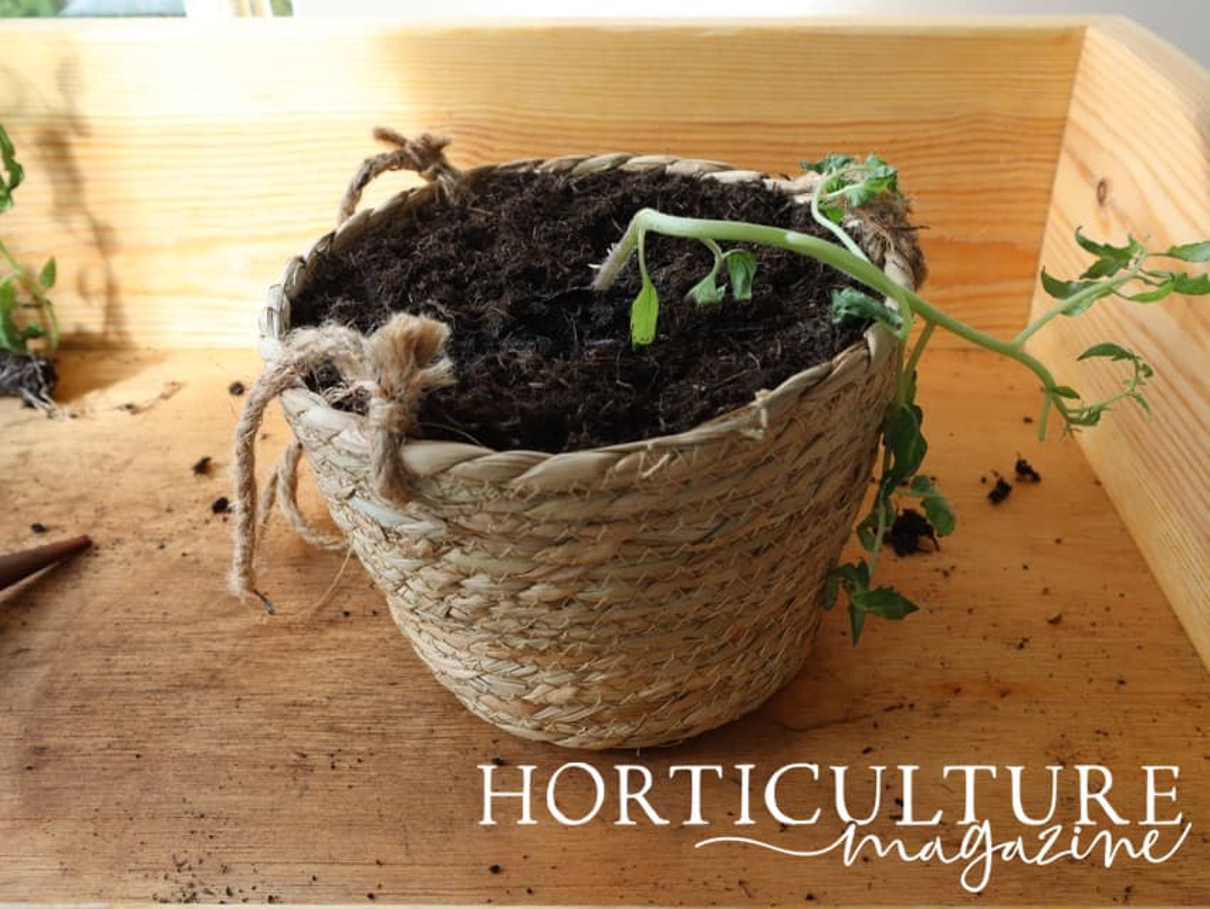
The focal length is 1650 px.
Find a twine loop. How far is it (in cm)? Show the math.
Position in the image: (385, 418)
Opposite edges: (229, 583), (422, 318)
Size in the image = sqrt((422 - 229)^2 + (583 - 318)^2) = 328 px
True size ≈ 9.9 cm
Depth = focal length * true size / size in the image = 1650 * 9.9 / 328 = 49.8 cm
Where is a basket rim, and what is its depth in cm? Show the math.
Position in the image: (575, 459)
Opposite edges: (257, 345), (882, 328)
Size in the image = sqrt((882 - 257)^2 + (345 - 328)^2) = 625 px
True size ≈ 19.6 cm
Depth = focal length * true size / size in the image = 1650 * 19.6 / 625 = 51.7 cm
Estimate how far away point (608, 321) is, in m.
0.57
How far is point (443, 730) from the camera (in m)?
0.64
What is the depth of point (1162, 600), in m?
0.68
